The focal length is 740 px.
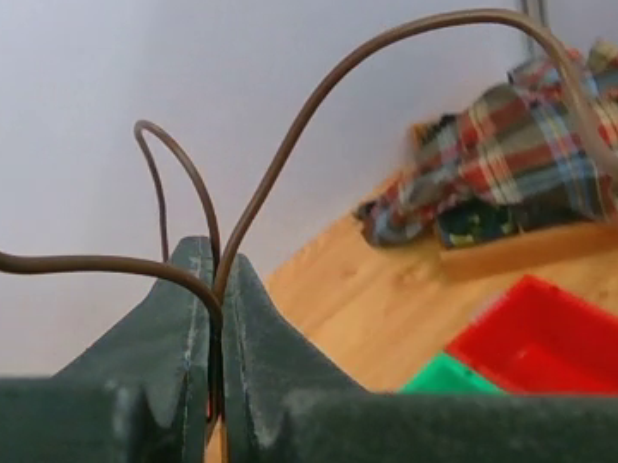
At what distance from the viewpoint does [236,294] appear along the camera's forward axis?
0.115 meters

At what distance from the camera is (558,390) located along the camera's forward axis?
738mm

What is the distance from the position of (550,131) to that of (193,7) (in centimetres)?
38.5

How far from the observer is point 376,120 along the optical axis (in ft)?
3.242

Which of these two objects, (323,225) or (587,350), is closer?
(587,350)

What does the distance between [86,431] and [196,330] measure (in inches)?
2.59

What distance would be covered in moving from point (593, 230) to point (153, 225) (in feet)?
1.546

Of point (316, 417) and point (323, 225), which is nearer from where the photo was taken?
point (316, 417)

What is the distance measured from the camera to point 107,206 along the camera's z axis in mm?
777

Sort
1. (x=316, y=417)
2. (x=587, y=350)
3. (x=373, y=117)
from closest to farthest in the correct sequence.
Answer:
(x=316, y=417), (x=587, y=350), (x=373, y=117)

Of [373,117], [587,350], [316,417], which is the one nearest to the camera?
[316,417]

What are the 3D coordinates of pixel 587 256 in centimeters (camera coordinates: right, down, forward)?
(29.8, 2.5, 84.6)

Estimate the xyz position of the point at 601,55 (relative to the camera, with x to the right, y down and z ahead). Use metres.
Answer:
(0.315, -0.193, 0.834)

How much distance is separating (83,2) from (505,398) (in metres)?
0.714

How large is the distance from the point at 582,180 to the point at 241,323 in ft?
2.379

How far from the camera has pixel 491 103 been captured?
0.866 m

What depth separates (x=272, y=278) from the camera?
95.7cm

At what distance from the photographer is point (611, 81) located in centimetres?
80.1

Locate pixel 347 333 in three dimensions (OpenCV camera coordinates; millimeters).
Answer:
(40, 113, 858)

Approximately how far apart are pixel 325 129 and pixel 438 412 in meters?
0.908

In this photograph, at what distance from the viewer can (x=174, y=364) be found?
8.6cm

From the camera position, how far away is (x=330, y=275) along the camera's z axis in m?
0.933
